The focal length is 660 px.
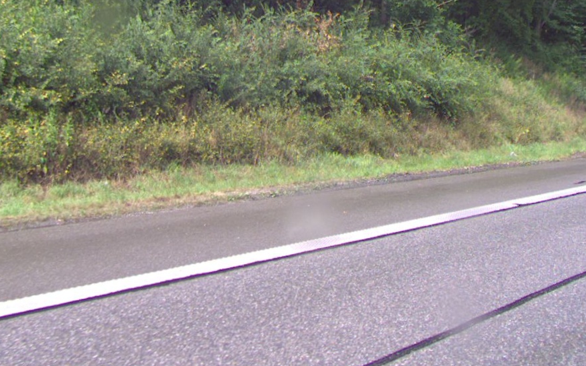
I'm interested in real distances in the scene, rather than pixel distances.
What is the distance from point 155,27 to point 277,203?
6698 millimetres

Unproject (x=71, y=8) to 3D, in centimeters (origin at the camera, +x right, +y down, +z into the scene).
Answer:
(-517, -392, 1468)

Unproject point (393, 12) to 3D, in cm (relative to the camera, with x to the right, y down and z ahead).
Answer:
(400, -666, 2730)

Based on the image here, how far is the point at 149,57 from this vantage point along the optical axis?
46.6 feet

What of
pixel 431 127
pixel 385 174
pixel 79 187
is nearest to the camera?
pixel 79 187

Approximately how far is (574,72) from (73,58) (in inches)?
1253

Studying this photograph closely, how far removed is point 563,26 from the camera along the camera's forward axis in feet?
140

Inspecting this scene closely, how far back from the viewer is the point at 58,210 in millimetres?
9192

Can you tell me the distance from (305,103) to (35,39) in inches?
337

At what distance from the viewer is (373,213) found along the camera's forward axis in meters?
9.44

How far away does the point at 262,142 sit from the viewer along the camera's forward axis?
16.0m

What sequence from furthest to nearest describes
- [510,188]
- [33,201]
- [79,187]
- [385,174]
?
1. [385,174]
2. [510,188]
3. [79,187]
4. [33,201]

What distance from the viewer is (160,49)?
14520mm

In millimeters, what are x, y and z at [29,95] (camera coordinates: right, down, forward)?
(-4818, -1502, 11508)

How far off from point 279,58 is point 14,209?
32.7 feet

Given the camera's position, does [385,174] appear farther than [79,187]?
Yes

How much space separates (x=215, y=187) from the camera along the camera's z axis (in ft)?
39.2

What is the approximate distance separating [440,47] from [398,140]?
176 inches

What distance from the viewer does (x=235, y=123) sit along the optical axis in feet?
51.7

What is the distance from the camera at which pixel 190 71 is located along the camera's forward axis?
1488cm

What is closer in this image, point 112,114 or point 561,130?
point 112,114

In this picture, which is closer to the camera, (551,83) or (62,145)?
(62,145)

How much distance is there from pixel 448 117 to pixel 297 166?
919 centimetres
